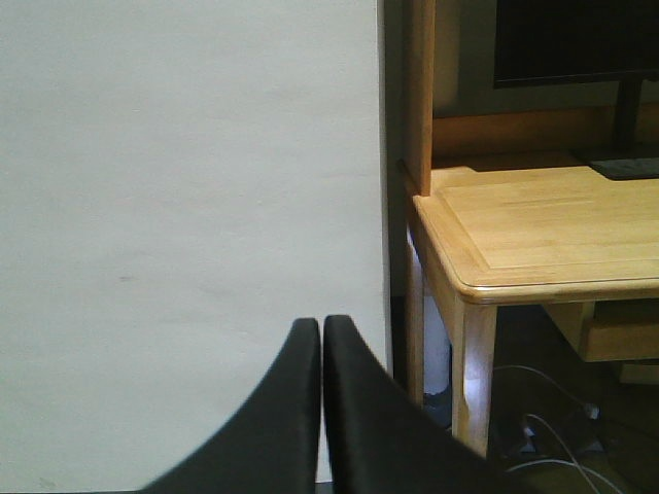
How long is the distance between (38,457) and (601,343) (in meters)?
1.08

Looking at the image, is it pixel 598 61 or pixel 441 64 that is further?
pixel 441 64

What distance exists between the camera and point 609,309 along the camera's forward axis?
0.59 meters

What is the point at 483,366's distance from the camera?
61.8 cm

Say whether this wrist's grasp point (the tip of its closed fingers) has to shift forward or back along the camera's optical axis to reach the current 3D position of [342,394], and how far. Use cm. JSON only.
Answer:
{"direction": "back", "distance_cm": 3.4}

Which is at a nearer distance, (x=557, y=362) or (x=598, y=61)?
(x=598, y=61)

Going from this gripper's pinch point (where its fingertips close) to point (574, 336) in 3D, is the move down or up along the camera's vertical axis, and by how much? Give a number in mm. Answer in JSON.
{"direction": "down", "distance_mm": 101}

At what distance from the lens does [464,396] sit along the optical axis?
2.093ft

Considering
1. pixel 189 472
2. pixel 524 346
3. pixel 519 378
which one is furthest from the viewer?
pixel 524 346

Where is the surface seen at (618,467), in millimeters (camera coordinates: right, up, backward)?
(680, -554, -1177)

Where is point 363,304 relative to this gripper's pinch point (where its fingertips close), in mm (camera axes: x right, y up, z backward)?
(78, -110, -786)

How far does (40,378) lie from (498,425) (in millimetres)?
1050

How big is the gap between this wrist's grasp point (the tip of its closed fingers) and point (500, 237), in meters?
0.59

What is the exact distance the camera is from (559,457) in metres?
1.22

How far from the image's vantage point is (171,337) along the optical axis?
37.09 inches

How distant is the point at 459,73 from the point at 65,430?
41.74 inches

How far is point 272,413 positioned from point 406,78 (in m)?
0.89

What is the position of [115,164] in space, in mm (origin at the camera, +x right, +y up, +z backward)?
(-324, 97, -819)

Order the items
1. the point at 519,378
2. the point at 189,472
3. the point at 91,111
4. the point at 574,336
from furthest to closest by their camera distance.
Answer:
the point at 519,378 → the point at 91,111 → the point at 574,336 → the point at 189,472

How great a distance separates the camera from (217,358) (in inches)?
37.75

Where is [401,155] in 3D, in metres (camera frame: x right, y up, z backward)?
(0.161, 0.137, -1.012)

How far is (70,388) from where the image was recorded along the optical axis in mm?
994

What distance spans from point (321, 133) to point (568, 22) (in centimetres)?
41.8

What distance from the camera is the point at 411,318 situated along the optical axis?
3.532ft

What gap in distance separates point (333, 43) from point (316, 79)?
0.182ft

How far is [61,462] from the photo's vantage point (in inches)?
42.11

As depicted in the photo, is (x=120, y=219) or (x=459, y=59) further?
(x=459, y=59)
